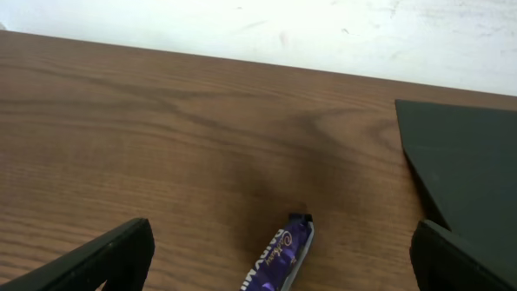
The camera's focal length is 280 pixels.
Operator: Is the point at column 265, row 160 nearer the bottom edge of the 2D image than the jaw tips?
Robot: No.
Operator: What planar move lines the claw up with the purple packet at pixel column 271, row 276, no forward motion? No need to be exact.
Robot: Left 1 centimetre, then down 14 centimetres.
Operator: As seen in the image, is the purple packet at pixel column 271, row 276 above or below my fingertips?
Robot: The purple packet at pixel column 271, row 276 appears below the fingertips in the image.
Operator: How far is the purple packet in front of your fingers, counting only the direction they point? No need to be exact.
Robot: 9 centimetres.
